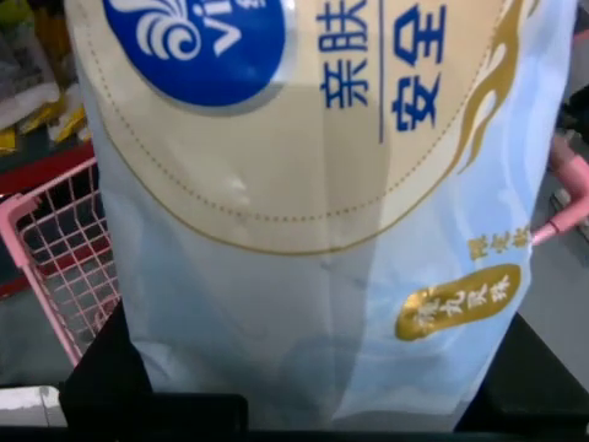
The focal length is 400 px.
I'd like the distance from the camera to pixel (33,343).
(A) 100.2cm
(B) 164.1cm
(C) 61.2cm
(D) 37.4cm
A
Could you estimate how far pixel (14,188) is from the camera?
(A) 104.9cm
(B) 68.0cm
B
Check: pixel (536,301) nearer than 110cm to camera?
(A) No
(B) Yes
A
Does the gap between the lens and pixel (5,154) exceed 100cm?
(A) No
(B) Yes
A
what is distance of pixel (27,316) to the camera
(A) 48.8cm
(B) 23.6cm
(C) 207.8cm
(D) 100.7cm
D
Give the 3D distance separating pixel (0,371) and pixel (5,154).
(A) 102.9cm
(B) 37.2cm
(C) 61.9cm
C
